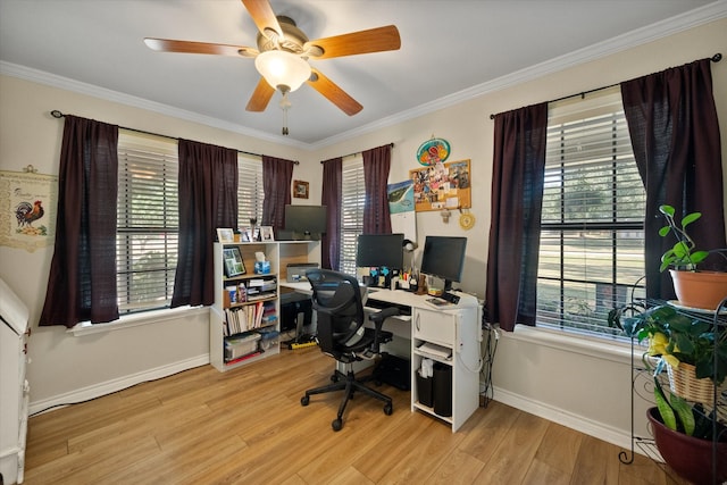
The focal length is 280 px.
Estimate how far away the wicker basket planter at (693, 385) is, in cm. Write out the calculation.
Opposite edges: (669, 387), (715, 387)
Actual size ≈ 20.7 cm
Size in pixels = 715 - 669 = 46 px
Distance = focal length * actual size / size in pixels = 280 * 20.7 / 46 = 126.0 cm
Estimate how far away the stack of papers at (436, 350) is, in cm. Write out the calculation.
Opposite edges: (417, 345), (451, 356)
Actual size ≈ 26.2 cm
Size in pixels = sqrt((451 - 417)^2 + (356 - 345)^2) = 36 px
Distance = focal length * actual size / size in pixels = 280 * 26.2 / 36 = 203.8 cm
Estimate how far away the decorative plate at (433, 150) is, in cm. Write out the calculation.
Opposite edges: (416, 151), (450, 151)
Actual size ≈ 33.3 cm
Size in pixels = 450 - 416 = 34 px
Distance = focal length * actual size / size in pixels = 280 * 33.3 / 34 = 274.2 cm
